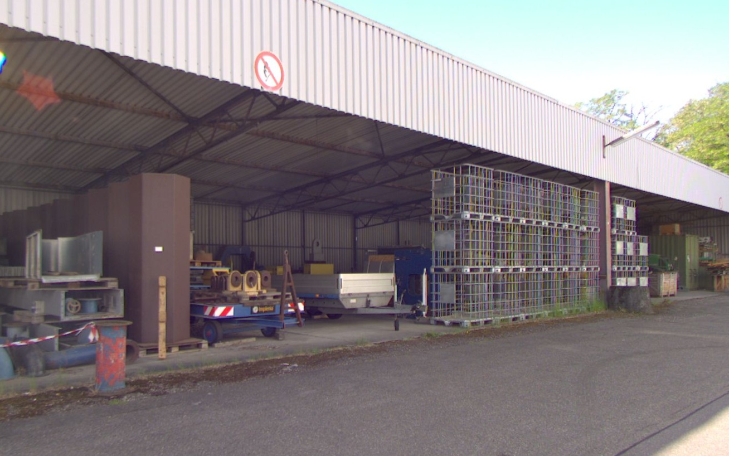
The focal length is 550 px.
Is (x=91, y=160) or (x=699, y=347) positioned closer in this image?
(x=699, y=347)

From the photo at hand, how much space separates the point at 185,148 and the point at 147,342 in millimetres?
9747

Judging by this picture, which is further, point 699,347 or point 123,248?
point 699,347

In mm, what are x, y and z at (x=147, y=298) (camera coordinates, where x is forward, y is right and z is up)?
(7974, -3273, -1018)

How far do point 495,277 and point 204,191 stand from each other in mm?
12846

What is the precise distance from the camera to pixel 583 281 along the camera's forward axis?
19.5 meters

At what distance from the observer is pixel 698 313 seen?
16839 mm

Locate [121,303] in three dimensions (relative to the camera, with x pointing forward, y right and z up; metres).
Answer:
(7.52, -3.48, -1.03)

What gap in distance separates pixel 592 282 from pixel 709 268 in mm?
19236

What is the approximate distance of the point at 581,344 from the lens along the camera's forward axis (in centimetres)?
1030

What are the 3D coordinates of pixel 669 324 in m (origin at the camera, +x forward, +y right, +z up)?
(13.57, 6.87, -2.15)

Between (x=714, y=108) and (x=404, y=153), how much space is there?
41183 millimetres

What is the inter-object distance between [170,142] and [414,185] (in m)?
12.9

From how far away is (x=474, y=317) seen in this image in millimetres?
12690

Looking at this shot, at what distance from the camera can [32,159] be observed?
52.0 ft

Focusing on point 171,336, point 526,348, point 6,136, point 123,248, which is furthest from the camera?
point 6,136

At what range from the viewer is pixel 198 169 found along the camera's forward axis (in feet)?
62.2

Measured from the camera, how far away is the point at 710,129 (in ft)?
171

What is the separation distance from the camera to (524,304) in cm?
1544

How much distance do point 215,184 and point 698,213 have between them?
34.1 meters

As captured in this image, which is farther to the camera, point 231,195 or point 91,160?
point 231,195

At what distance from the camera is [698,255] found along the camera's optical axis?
105 ft

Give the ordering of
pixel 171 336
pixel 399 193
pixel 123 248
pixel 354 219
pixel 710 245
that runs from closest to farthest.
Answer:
pixel 171 336
pixel 123 248
pixel 399 193
pixel 354 219
pixel 710 245
